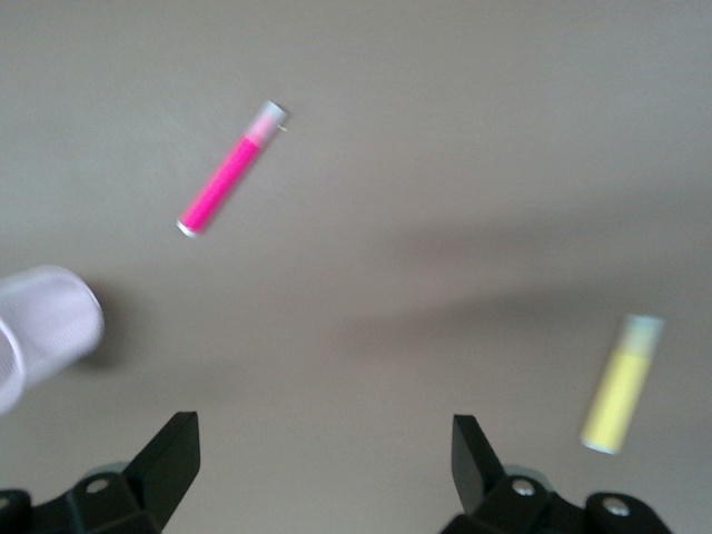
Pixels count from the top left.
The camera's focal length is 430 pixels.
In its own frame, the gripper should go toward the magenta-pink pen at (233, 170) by 9 centimeters to the left and 12 centimeters up.
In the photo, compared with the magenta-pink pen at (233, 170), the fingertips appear lower.
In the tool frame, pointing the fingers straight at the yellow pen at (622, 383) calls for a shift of 25 centimeters to the right and 7 centimeters down.
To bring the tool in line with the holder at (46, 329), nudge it left.
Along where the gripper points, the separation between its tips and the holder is 17 centimeters.
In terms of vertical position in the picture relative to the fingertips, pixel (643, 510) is further down.
